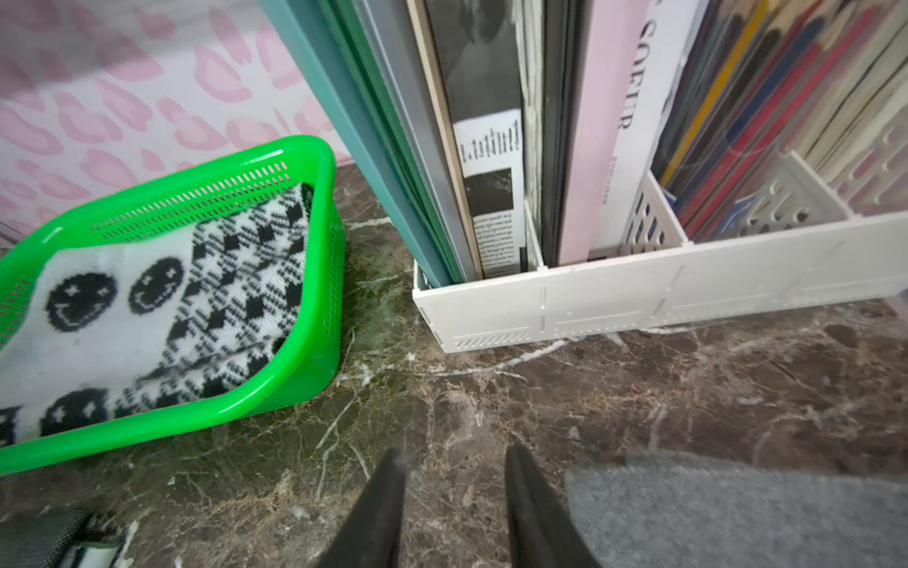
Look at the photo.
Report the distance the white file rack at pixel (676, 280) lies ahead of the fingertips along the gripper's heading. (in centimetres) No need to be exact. Looks like 12 cm.
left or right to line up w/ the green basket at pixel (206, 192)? Should be left.
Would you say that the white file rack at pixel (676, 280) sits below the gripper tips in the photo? No.
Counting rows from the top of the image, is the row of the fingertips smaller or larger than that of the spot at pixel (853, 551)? The row number is smaller for the fingertips.
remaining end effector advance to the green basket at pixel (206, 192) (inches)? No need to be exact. The green basket at pixel (206, 192) is 11 in ahead.
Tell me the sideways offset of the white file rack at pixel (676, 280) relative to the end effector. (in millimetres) I'd say 140 mm to the right.
